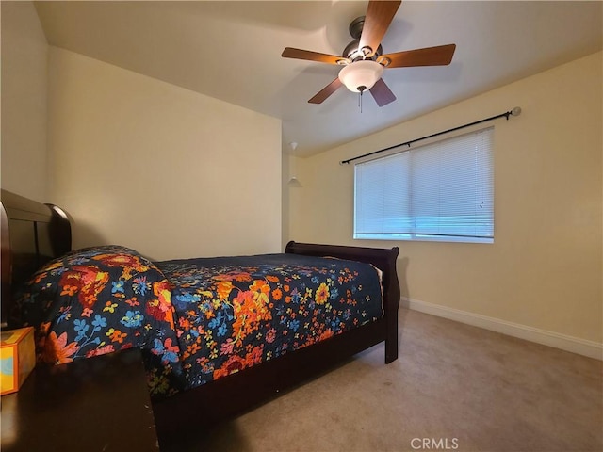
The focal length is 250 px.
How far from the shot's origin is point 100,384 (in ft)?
2.03

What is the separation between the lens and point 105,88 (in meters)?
2.18

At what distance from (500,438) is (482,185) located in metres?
2.17

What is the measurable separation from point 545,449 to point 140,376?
1689mm

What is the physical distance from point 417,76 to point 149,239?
2897 millimetres

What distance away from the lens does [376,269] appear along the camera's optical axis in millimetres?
1840

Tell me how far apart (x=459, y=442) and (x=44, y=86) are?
3.41m

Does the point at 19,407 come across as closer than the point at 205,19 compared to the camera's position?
Yes

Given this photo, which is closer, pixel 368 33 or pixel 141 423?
pixel 141 423

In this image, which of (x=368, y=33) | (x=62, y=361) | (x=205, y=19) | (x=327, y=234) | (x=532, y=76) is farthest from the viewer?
(x=327, y=234)

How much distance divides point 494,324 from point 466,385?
1.18 m

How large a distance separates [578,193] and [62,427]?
124 inches

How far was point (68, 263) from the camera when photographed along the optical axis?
0.92 m

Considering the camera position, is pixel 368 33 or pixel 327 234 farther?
pixel 327 234

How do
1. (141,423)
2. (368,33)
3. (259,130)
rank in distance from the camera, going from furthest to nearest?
(259,130)
(368,33)
(141,423)

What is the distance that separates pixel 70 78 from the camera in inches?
80.2

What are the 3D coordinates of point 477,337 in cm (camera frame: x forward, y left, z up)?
(229, -159, -101)

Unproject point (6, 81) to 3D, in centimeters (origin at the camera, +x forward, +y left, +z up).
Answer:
(131, 152, 75)

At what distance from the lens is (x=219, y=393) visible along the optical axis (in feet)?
3.56

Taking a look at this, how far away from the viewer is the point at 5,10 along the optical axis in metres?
1.30

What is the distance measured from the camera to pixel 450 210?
2805 mm

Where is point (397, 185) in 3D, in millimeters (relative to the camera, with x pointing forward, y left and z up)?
(3354, -1267, 531)

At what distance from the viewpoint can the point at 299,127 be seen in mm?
3477
